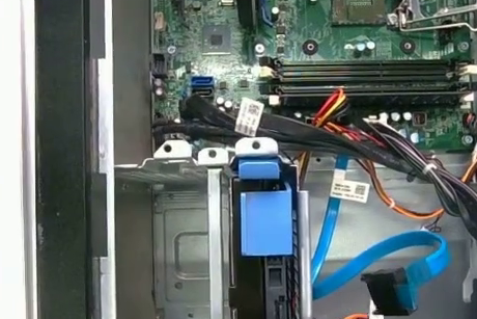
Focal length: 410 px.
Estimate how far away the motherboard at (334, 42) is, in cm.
31.1
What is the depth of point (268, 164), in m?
0.164
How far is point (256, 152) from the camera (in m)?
0.167
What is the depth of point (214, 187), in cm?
17.1
